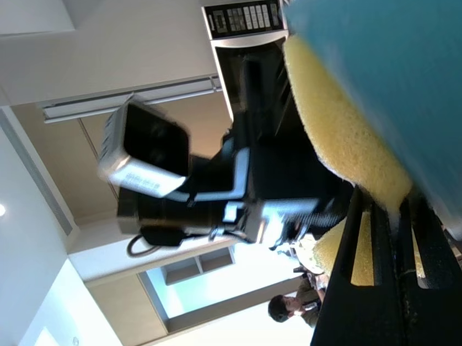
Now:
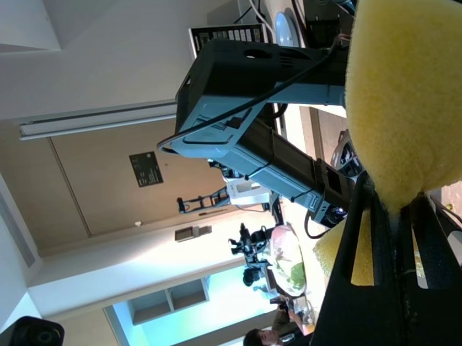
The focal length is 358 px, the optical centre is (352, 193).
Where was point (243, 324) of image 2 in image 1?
[269, 288]
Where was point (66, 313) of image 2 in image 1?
[104, 278]
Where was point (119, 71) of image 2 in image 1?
[135, 50]
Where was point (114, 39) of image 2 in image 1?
[128, 16]
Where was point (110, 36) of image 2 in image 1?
[124, 12]
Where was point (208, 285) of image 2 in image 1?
[234, 250]
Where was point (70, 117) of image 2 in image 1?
[91, 98]
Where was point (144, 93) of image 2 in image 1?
[162, 72]
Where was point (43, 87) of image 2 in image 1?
[62, 69]
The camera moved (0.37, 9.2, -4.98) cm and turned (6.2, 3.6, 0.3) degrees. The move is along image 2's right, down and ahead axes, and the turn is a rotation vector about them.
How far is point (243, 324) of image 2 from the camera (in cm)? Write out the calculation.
Same point in image 1: (269, 288)
Lens distortion: small
Without the rotation = (269, 288) rotated by (-6.2, -3.6, -0.3) degrees = (242, 333)
Shift in y = 333 - 324 = 9 px, too small to triangulate
Estimated depth ≈ 402.7 cm
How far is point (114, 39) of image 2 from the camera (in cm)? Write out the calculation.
Same point in image 1: (128, 16)
Lens distortion: small
Without the rotation = (128, 16) rotated by (-6.2, -3.6, -0.3) degrees = (106, 57)
Shift in y = 57 - 39 = 18 px
Pixels from centre = 57 - 193 = -136 px
Depth = (focal length * move down - pixels from centre * move ahead) / shift = (358 * 9.2 - (-136) * (-4.98)) / 18 = (3293.6 - 677.28) / 18 = 2616.32 / 18 = 145.4 cm
